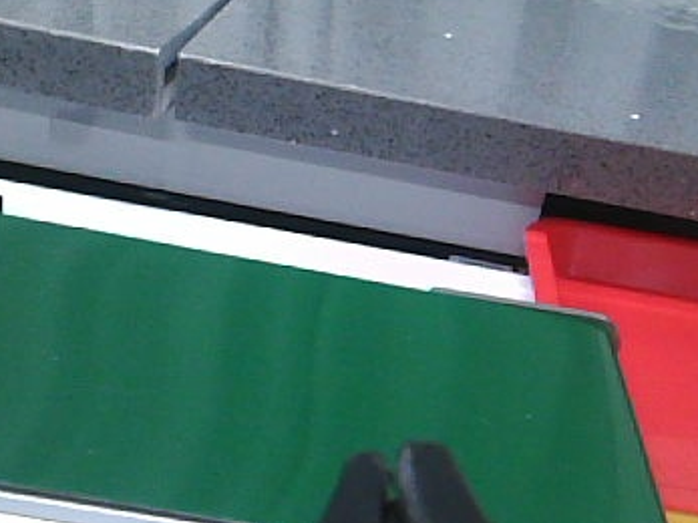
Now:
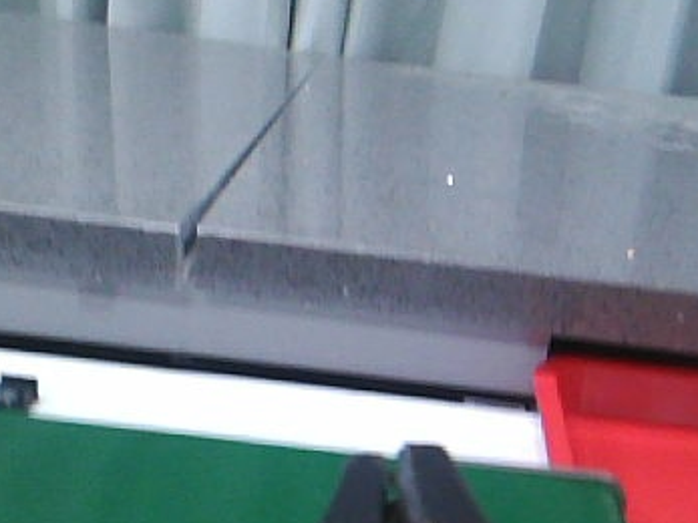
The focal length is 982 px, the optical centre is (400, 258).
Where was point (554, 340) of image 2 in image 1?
[548, 199]
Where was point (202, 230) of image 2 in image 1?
[184, 56]
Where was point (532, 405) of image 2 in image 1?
[521, 265]
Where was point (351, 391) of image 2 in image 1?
[333, 241]
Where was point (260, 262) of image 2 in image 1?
[246, 95]
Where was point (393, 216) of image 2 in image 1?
[388, 61]
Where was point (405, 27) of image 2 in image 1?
out of view
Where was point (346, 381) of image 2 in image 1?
[329, 231]
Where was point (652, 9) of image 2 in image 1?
out of view
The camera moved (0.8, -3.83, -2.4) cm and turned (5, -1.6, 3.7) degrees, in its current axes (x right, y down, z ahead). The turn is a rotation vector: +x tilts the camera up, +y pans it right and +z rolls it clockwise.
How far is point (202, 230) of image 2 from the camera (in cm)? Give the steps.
In image 1: (184, 56)
Lens distortion: small
With the camera's turn undone = (184, 56) rotated by (-5, 1.6, -3.7) degrees = (206, 158)
Parallax in y = 158 - 230 = -72 px
Pixels from centre = 158 - 258 = -100 px
Depth = (focal length * move down - pixels from centre * move ahead) / parallax = (982 * (-3.83) - (-100) * (-2.4)) / (-72) = (-3761.06 - 240) / (-72) = -4001.06 / (-72) = 55.6 cm
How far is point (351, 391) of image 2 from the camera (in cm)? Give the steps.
In image 1: (333, 241)
Lens distortion: small
With the camera's turn undone = (333, 241) rotated by (-5, 1.6, -3.7) degrees = (362, 330)
Parallax in y = 330 - 391 = -61 px
Pixels from centre = 330 - 258 = 72 px
Depth = (focal length * move down - pixels from centre * move ahead) / parallax = (982 * (-3.83) - 72 * (-2.4)) / (-61) = (-3761.06 - (-172.8)) / (-61) = -3588.26 / (-61) = 58.8 cm
